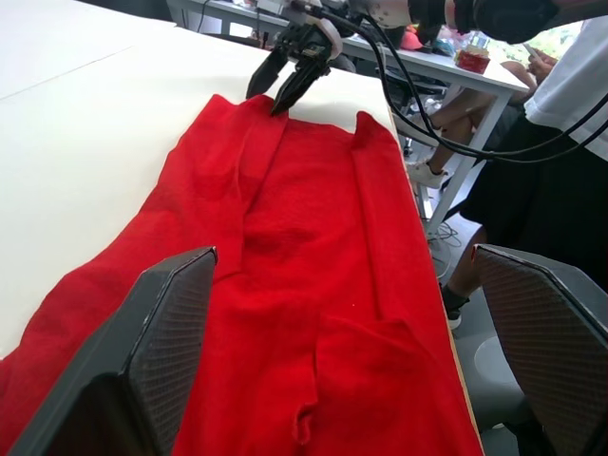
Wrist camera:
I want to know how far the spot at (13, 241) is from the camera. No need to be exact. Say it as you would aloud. nine inches
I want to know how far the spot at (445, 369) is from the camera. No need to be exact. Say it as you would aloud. eight inches
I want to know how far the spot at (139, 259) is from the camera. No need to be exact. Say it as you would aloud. eight inches
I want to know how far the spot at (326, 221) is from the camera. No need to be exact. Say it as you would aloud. eleven inches
